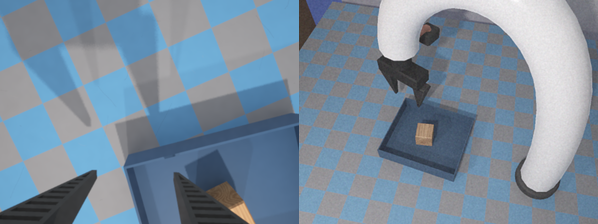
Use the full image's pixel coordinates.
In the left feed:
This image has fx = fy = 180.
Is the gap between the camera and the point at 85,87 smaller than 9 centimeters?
no

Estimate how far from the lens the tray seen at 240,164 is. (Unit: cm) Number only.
18

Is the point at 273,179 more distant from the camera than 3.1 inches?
yes

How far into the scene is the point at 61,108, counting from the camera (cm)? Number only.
18

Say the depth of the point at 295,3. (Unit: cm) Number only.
17

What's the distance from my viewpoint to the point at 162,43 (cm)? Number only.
17

